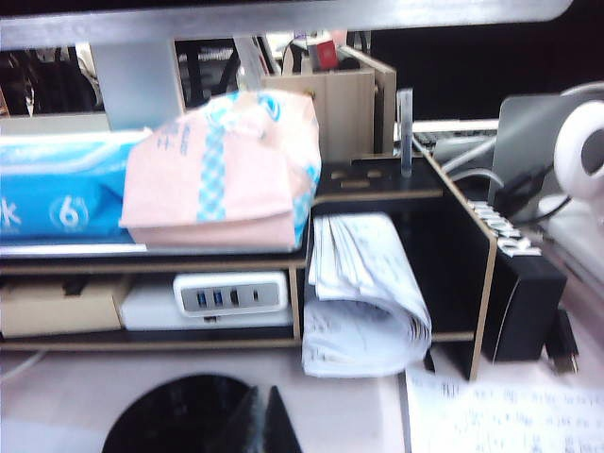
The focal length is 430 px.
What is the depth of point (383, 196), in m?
0.376
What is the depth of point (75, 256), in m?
0.300
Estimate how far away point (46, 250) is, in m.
0.293
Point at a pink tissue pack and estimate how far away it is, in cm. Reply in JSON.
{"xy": [225, 176], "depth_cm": 26.8}
